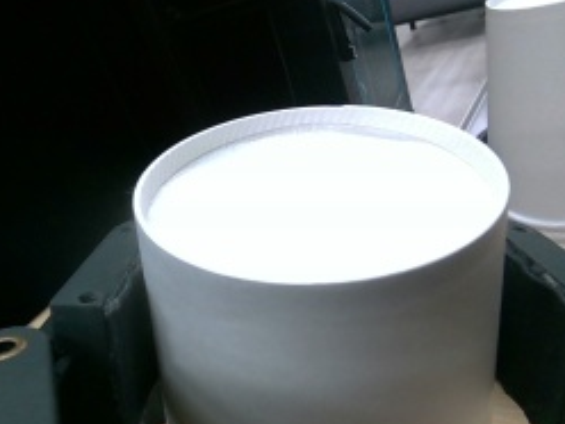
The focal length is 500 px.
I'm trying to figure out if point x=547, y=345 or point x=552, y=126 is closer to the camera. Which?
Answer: point x=547, y=345
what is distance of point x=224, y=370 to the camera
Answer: approx. 6.8 cm
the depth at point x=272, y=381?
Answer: approx. 6.6 cm
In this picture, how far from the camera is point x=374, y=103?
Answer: approx. 181.1 cm
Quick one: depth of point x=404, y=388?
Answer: approx. 6.7 cm
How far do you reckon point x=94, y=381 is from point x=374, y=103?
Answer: approx. 182.5 cm
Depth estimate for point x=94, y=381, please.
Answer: approx. 7.1 cm
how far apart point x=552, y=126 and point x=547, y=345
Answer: approx. 14.7 cm
